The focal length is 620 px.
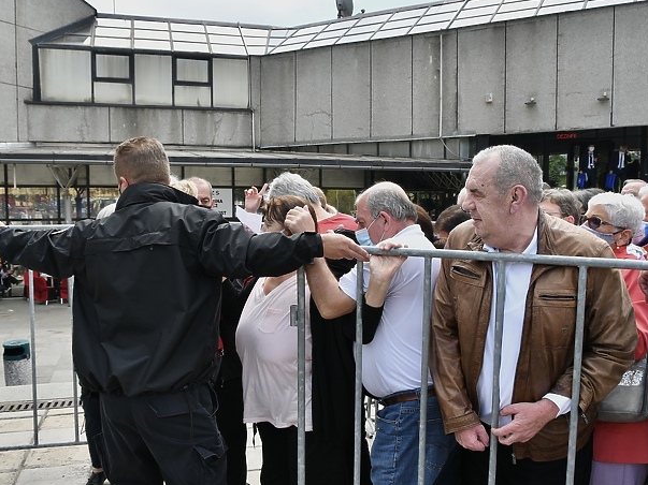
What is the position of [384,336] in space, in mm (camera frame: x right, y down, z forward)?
(265, 414, 2705)

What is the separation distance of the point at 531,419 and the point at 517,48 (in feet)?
61.7

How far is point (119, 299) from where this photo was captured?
8.50 ft

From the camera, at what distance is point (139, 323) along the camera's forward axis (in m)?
2.59

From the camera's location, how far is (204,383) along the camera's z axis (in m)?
2.77

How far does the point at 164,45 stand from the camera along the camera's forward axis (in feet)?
74.1

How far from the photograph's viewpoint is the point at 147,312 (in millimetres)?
2577

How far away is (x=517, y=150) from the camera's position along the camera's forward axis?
244cm

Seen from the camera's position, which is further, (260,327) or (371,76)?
(371,76)

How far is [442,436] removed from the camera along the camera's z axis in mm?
2631

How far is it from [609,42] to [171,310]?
18623 mm

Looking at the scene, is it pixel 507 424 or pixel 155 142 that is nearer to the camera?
pixel 507 424

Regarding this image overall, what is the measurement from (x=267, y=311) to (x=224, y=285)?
1.28ft

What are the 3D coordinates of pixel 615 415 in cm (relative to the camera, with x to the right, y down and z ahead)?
(114, 68, 239)

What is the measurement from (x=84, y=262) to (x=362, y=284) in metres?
1.20

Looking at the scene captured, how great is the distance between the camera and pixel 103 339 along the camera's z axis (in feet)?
8.69

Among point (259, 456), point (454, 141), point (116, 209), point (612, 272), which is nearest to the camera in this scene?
point (612, 272)

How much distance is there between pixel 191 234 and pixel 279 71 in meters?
21.3

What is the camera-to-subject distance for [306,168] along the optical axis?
1841cm

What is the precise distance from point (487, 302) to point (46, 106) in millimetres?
21524

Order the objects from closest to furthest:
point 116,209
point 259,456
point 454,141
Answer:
point 116,209 < point 259,456 < point 454,141

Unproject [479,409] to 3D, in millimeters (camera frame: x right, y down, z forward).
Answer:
(634, 680, 2496)

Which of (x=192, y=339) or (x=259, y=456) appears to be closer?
(x=192, y=339)
